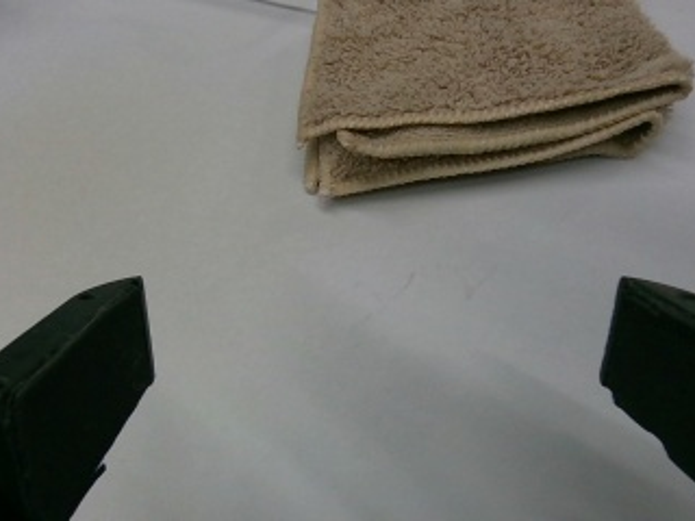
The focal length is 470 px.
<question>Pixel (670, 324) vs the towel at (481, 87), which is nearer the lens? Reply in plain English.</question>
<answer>Of pixel (670, 324) and the towel at (481, 87), the lower depth value goes to pixel (670, 324).</answer>
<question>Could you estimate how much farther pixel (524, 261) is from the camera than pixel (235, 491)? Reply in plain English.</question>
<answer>In this image, pixel (524, 261) is behind pixel (235, 491) by roughly 1.0 in.</answer>
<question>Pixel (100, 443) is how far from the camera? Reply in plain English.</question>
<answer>The estimated depth of pixel (100, 443) from the camera is 2.9 in.</answer>
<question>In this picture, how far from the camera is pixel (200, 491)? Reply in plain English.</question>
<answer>Judging by eye, pixel (200, 491) is 4.9 in from the camera.</answer>
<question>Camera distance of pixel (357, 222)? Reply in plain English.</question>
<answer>The distance between the camera and pixel (357, 222) comes out to 6.6 in.</answer>
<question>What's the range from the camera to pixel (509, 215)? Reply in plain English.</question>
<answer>From where the picture was taken, pixel (509, 215) is about 6.2 in away.</answer>
